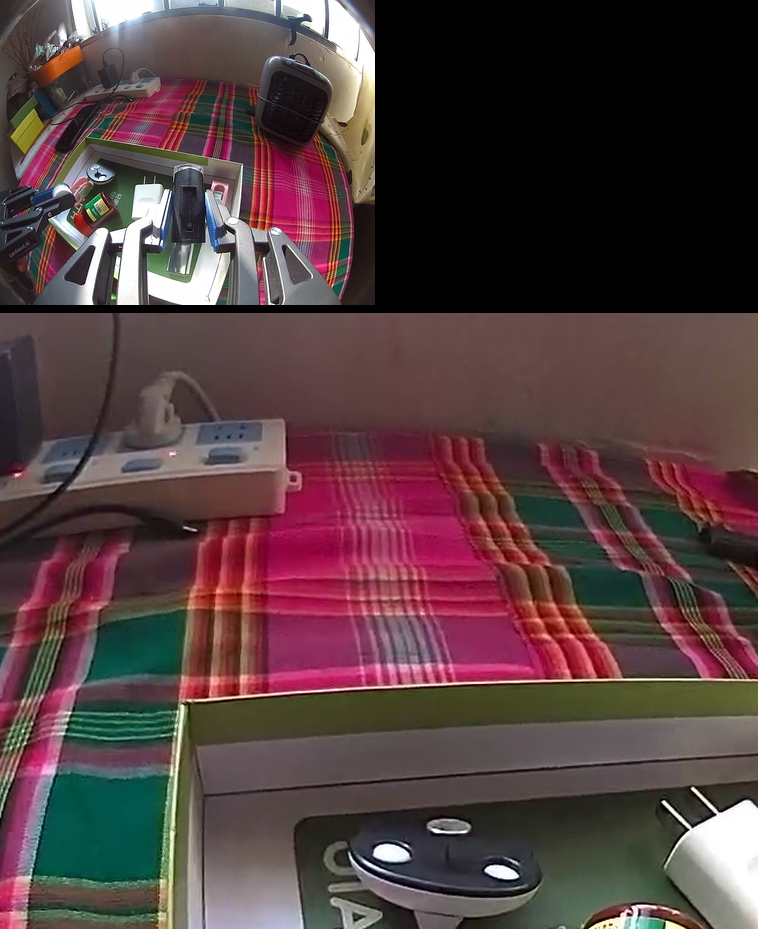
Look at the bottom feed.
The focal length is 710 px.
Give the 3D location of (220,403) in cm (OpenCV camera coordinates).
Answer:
(-10.0, -14.0, 43.0)

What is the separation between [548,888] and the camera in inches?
6.91

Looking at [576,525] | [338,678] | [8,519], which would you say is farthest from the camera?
[576,525]

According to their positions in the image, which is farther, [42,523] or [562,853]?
[42,523]

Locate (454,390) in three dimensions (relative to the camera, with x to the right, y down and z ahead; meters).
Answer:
(0.043, -0.151, 0.442)

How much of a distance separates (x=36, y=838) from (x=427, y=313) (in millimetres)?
361

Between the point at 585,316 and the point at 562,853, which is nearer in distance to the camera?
the point at 562,853

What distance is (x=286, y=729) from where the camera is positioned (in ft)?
0.62

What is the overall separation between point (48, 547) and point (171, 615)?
0.10 metres

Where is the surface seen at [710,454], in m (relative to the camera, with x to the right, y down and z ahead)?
(0.232, -0.133, 0.474)

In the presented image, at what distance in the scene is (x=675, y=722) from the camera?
0.679ft

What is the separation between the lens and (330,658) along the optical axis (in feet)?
0.83

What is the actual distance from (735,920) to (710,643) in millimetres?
157

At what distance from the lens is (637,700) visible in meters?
0.20

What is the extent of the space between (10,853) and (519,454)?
367 millimetres

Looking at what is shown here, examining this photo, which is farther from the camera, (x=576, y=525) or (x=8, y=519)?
(x=576, y=525)

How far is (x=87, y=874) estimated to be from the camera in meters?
0.17

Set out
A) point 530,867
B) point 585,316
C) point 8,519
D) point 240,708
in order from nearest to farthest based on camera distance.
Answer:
point 530,867 → point 240,708 → point 8,519 → point 585,316

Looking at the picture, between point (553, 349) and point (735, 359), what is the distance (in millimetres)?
131

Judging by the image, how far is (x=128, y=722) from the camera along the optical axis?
220mm

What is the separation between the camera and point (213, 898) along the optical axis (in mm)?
169

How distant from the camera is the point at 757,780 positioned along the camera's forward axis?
21.3 centimetres

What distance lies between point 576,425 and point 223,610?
297mm
